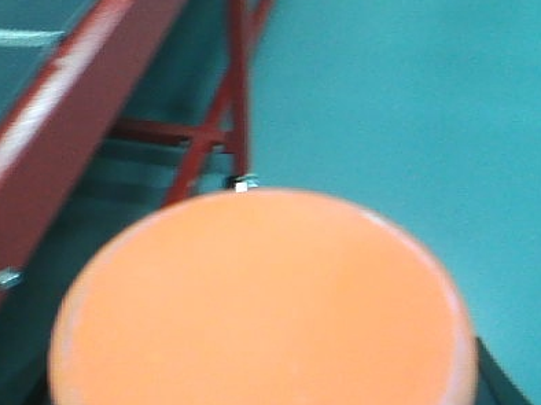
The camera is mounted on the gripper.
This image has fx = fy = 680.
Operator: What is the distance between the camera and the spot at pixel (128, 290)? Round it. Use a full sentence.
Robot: The image puts the spot at pixel (128, 290) at a depth of 9 cm.
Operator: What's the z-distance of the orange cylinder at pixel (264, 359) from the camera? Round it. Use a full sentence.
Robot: The estimated depth of the orange cylinder at pixel (264, 359) from the camera is 8 cm.
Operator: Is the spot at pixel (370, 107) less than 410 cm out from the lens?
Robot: Yes.
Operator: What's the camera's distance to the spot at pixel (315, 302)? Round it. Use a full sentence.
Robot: In camera coordinates, the spot at pixel (315, 302) has a depth of 9 cm.
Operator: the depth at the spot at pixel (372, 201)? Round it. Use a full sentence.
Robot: The image puts the spot at pixel (372, 201) at a depth of 162 cm.
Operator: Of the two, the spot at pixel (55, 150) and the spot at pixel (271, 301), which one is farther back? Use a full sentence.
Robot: Ranking the spot at pixel (55, 150) and the spot at pixel (271, 301) by depth, the farther comes out as the spot at pixel (55, 150).
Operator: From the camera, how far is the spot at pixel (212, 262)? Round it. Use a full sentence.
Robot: The camera is separated from the spot at pixel (212, 262) by 9 cm.
